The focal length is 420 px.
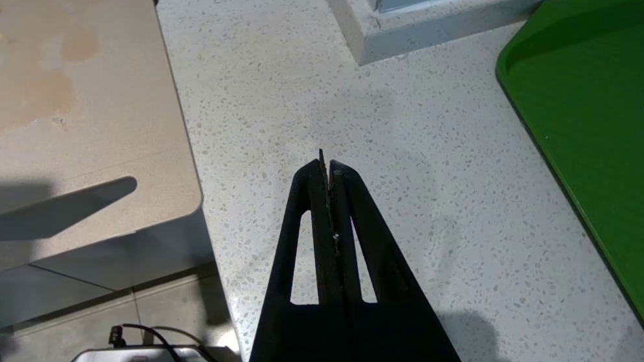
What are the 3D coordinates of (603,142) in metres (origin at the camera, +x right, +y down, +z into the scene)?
(0.241, -0.032, 0.379)

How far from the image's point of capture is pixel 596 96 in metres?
0.402

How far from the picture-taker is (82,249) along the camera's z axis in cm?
31.6

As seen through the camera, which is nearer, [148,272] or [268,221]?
[268,221]

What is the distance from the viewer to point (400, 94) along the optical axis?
385 millimetres

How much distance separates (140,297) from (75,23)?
2.912ft

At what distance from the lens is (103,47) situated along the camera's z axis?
380 mm

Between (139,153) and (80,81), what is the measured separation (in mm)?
96

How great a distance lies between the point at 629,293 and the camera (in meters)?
0.319

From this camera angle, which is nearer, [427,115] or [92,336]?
[427,115]

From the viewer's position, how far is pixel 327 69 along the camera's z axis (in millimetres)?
390

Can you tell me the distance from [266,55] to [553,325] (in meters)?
0.322

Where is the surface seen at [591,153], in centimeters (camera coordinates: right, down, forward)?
(22.7, -2.3, 37.3)

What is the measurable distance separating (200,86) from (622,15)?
0.412 metres

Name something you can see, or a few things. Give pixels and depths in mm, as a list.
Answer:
- green plastic board (618, 103): 400 mm

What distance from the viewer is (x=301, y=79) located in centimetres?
38.4

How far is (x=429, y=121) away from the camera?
0.376 m

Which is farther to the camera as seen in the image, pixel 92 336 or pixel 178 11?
pixel 92 336
